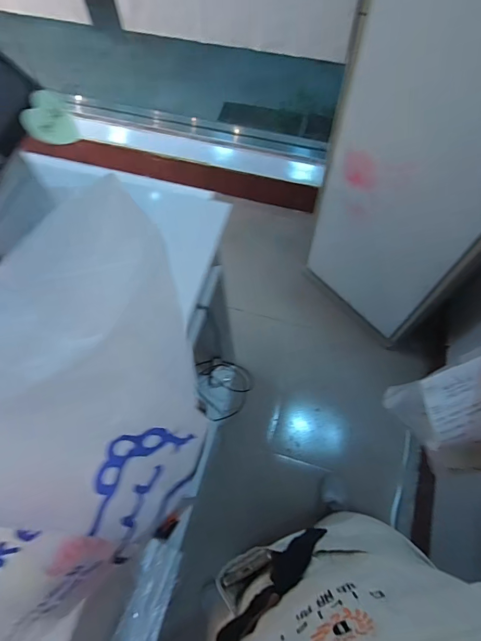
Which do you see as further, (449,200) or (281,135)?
(281,135)

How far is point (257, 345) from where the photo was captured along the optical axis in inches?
61.13

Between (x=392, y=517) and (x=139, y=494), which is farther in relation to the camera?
(x=392, y=517)

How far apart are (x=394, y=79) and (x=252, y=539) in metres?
1.550

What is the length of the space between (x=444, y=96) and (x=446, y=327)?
780mm

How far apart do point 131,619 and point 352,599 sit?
3.268 ft

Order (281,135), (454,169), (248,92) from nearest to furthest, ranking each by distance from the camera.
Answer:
(454,169) → (281,135) → (248,92)

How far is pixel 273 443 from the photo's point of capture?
56.65 inches

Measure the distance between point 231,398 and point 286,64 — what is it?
155.1 cm

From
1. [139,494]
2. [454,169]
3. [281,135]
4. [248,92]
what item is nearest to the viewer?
[139,494]

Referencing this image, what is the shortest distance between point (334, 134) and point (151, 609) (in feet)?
4.556

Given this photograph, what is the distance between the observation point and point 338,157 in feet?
3.512

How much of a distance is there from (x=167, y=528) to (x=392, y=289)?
0.994m

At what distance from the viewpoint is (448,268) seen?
1.000 m

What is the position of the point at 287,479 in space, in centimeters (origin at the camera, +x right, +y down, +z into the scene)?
(17.0, 57.9, 140.0)

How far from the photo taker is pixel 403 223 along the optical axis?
107.7 centimetres

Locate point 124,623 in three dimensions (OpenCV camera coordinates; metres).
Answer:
(-0.305, 0.794, 1.007)

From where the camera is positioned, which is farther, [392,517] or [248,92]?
[248,92]

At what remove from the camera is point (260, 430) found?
1.516 meters

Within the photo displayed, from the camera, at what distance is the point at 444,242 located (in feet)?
3.181

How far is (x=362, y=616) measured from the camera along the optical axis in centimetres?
27.4

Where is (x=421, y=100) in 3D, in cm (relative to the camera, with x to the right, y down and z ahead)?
(43.2, -52.4, 91.6)

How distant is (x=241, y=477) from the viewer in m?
1.497
